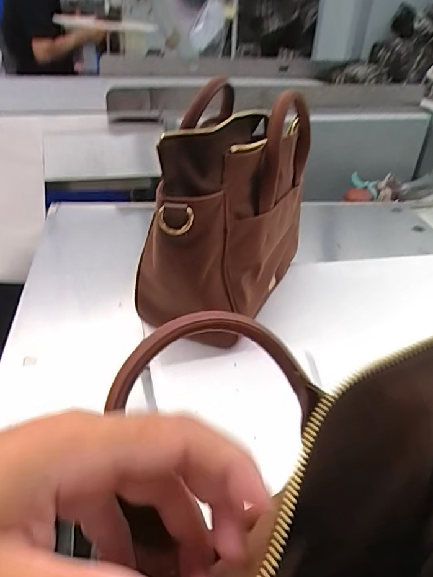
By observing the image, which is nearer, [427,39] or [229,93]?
[229,93]

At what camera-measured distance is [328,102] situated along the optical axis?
114.2cm

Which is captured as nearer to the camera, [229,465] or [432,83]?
[229,465]

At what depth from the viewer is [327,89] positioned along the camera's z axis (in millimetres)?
1097

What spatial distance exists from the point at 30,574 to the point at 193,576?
3.01 inches

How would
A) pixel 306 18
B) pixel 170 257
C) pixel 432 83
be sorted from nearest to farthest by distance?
1. pixel 170 257
2. pixel 432 83
3. pixel 306 18

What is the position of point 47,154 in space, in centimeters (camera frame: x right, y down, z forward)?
(-39.7, -31.4, 103.1)

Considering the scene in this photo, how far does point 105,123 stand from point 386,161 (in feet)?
2.40

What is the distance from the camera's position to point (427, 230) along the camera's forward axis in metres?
0.78

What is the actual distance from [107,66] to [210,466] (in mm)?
1403

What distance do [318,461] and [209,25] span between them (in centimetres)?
229.8

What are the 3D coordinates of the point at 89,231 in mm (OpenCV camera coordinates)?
(-246, -110, 850)

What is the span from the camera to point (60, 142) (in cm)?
97.6

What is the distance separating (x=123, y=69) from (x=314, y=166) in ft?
2.06

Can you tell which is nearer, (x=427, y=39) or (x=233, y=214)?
(x=233, y=214)

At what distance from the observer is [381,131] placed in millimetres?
1107

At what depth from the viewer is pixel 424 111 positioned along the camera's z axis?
113.0 centimetres

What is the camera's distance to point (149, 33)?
5.198 ft

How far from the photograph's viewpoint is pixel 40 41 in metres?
1.78

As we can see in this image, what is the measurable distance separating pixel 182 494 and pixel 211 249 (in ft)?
0.81

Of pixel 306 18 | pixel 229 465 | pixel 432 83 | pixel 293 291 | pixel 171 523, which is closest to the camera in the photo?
pixel 229 465

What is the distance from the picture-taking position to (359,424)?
203 mm

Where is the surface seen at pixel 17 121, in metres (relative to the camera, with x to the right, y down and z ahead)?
(-0.416, -0.349, 0.919)
